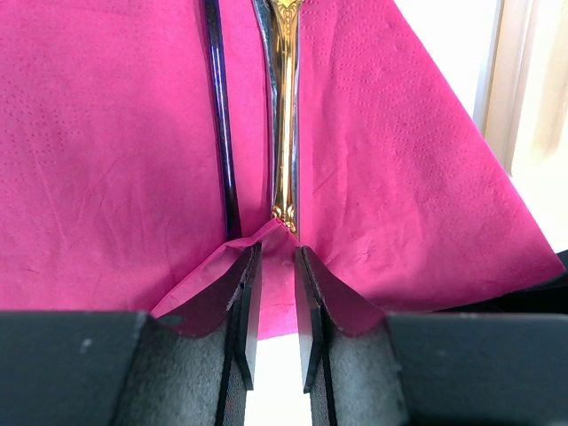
Tell me the distance between the camera and the gold handle located at x=286, y=106. Reply in plain English.
It's about 13.4 cm away.

Tell me the distance between the camera and point x=87, y=117. Reply in plain English.
It's about 10.8 cm away.

Tell me the distance between the camera and point x=442, y=207. Reply in plain English.
It's about 15.3 cm away.

Tell me the distance between the camera and point x=283, y=114. Reply in plain English.
It's about 13.5 cm away.

Tell me the distance between the camera and point x=456, y=220. Reply in plain English.
It's about 15.3 cm away.

